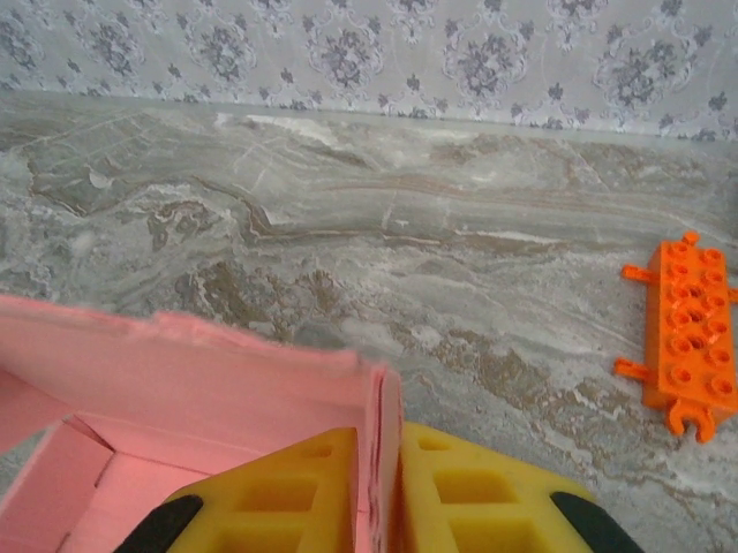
camera to the orange toy brick distance pls
A) 123 mm
B) 217 mm
C) 70 mm

B)

Left or right of the gripper: the orange toy brick?
A) left
B) right

B)

